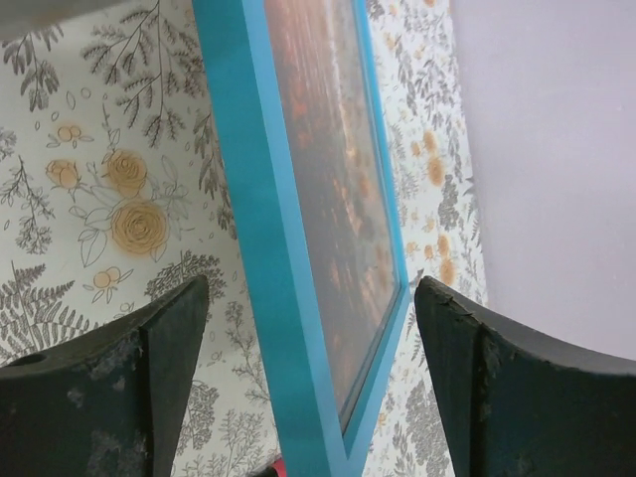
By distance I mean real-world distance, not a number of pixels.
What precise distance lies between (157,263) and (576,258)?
56.3 cm

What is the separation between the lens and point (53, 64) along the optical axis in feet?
0.806

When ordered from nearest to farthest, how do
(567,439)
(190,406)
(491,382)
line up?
(567,439)
(491,382)
(190,406)

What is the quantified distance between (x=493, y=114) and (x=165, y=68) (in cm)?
49.7

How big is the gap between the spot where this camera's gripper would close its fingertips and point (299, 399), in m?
0.041

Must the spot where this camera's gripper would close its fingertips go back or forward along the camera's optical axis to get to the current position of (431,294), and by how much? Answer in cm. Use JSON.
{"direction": "back", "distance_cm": 2.2}

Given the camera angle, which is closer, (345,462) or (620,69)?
(345,462)

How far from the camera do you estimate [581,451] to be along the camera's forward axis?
0.061 meters

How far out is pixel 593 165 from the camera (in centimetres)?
52.0

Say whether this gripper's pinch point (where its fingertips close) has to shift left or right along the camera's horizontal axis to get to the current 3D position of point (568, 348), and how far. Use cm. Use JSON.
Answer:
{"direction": "right", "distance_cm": 5.5}

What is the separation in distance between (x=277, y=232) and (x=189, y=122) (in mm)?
212

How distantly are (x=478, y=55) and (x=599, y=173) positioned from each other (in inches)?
9.73

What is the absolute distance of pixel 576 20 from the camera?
0.502 meters

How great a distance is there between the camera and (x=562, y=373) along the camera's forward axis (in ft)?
0.202

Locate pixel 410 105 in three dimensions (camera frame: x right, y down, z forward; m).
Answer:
(0.126, -0.178, 0.515)

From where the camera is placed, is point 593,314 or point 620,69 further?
point 593,314

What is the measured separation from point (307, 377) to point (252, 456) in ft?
0.797

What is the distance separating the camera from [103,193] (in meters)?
0.263

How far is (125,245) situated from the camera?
0.270 metres

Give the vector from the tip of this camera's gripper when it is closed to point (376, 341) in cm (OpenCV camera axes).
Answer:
(4.6, 5.7, 13.8)

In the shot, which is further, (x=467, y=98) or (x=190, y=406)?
(x=467, y=98)

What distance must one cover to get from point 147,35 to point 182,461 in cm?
32.0

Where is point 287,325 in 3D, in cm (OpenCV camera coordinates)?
(-1.0, 3.0, 13.7)

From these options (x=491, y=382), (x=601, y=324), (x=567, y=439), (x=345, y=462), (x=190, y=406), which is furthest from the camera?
(x=601, y=324)

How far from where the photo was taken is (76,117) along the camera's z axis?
0.253m

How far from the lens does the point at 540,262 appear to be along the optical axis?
0.593 meters

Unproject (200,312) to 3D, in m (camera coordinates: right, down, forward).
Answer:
(-0.041, 0.026, 0.138)
